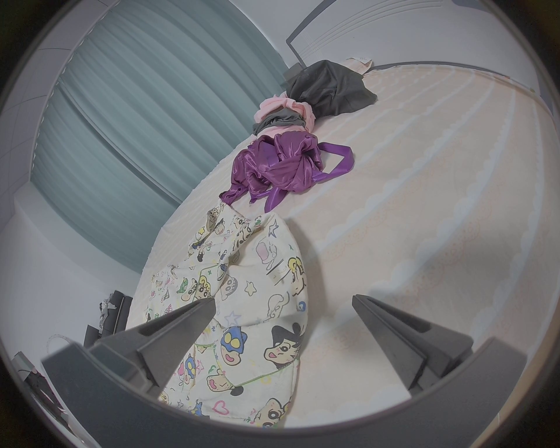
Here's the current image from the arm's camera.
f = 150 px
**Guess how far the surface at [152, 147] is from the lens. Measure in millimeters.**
I'd say 1054 millimeters.

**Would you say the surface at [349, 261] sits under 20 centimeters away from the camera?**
Yep

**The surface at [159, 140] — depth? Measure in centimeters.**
Somewhere near 105 centimeters.

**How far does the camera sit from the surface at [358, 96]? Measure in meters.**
I'd estimate 0.28 meters.

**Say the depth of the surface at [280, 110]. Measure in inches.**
About 12 inches.

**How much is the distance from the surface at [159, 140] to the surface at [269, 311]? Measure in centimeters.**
Somewhere around 165 centimeters.

